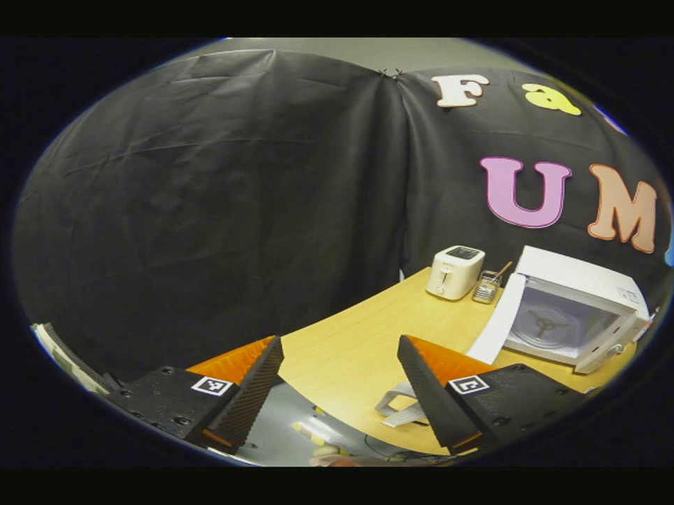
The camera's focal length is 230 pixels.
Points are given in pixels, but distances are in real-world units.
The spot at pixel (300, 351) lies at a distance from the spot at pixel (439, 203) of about 0.756 m.
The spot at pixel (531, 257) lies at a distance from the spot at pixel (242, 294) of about 0.813 m.
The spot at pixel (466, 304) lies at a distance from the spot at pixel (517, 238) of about 0.316 m.
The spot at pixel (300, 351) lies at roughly 0.433 m from the camera.
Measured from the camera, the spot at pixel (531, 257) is 0.364 m away.
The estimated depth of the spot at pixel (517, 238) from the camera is 0.577 m.
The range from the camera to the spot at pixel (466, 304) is 0.596 m.
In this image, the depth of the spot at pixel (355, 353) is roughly 0.429 m.
